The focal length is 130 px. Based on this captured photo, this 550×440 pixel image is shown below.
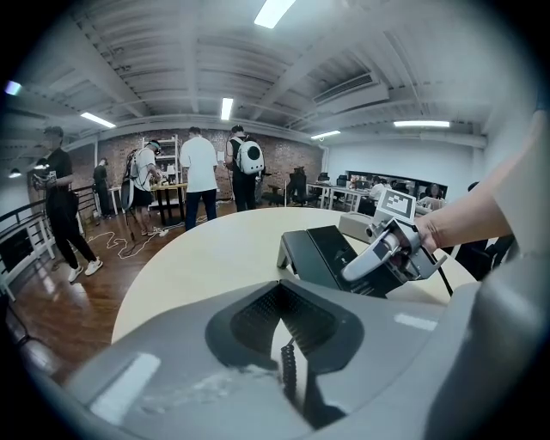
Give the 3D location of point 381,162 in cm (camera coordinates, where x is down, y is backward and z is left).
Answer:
(-174.8, -340.5, -343.6)

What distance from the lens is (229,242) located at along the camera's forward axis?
346 millimetres

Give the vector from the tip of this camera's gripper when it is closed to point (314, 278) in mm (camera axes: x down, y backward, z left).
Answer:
(38, -63, -47)

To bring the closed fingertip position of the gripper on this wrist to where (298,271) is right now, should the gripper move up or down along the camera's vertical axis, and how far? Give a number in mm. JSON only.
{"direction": "down", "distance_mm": 29}

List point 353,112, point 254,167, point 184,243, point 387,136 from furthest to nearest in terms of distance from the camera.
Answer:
point 387,136 > point 353,112 > point 254,167 > point 184,243

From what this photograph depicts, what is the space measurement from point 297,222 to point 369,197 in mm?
2546

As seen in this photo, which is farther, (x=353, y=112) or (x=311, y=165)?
(x=311, y=165)

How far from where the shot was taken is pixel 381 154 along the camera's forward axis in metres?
3.306

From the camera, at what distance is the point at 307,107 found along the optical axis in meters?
2.988

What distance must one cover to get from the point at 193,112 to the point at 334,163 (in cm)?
538.4

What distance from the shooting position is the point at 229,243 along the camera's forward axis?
0.340 meters

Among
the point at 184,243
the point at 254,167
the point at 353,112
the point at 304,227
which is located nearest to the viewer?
the point at 184,243

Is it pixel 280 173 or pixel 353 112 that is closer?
pixel 353 112

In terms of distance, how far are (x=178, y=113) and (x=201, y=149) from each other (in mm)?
3373

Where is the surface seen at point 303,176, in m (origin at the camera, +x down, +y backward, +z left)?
(-0.870, -2.764, -0.598)

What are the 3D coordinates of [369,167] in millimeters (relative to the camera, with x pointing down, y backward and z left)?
(-1694, -3774, -3236)

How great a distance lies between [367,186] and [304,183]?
1694 millimetres

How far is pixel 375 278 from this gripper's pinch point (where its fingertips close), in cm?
15.6

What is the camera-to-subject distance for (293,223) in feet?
1.714

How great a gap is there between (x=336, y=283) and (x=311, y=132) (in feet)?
18.903

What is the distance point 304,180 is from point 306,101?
2.170 metres

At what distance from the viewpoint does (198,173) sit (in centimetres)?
128.4

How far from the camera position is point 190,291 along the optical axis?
0.587 feet

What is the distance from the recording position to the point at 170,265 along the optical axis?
0.226 metres

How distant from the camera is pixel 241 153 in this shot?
1.491 meters

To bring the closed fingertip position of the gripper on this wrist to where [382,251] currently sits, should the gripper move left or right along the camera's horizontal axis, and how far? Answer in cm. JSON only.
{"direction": "right", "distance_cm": 14.5}

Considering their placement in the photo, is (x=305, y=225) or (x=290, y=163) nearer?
(x=305, y=225)
